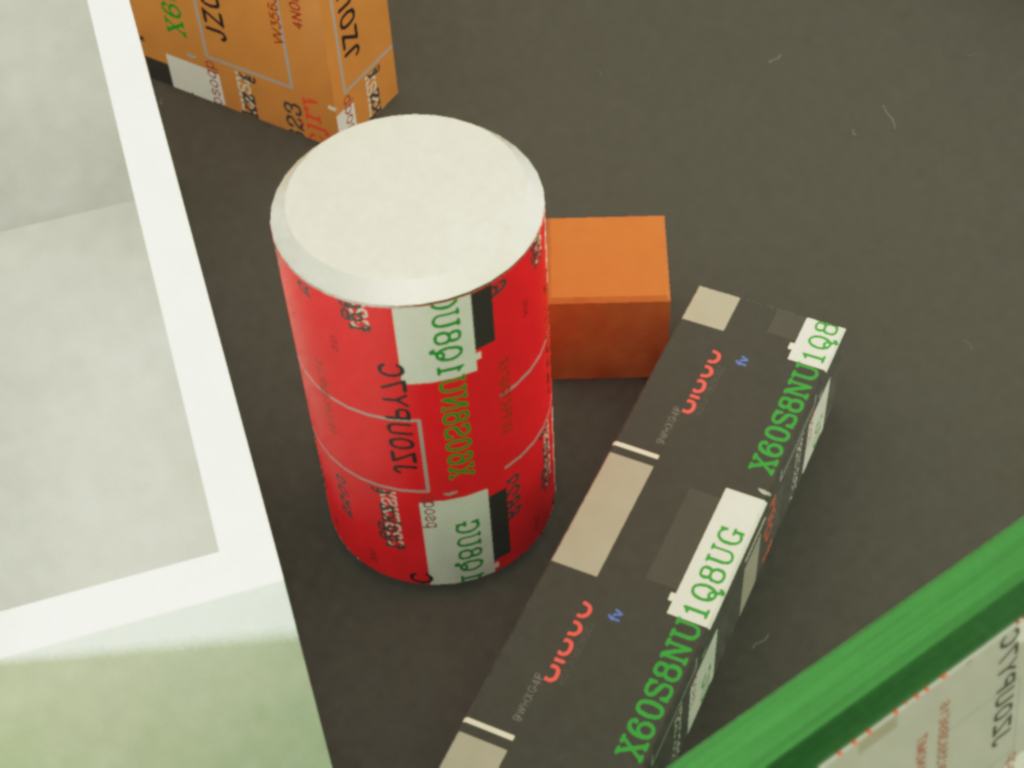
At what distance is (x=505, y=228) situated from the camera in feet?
1.272

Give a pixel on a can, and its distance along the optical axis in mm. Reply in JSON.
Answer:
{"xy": [423, 342], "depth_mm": 388}

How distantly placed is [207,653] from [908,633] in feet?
0.387

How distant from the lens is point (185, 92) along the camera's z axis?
61.8 cm

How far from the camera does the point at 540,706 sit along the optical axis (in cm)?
40.4

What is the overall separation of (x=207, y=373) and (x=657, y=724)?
160 mm

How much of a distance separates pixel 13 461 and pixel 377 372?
159 mm

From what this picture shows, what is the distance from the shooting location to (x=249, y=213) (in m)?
0.574

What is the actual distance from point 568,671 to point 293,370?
161mm

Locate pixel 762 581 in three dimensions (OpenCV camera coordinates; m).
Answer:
(0.070, 0.055, 0.466)

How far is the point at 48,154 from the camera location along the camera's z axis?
55.0 centimetres

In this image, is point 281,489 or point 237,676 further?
point 281,489

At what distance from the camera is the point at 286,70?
577 millimetres

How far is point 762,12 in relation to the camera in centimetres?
63.5

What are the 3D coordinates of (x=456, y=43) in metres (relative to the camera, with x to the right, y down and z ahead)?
(-0.021, -0.129, 0.631)

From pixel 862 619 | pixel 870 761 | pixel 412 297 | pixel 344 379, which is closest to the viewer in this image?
pixel 870 761

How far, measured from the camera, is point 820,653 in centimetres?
45.0

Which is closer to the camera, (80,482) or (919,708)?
(919,708)
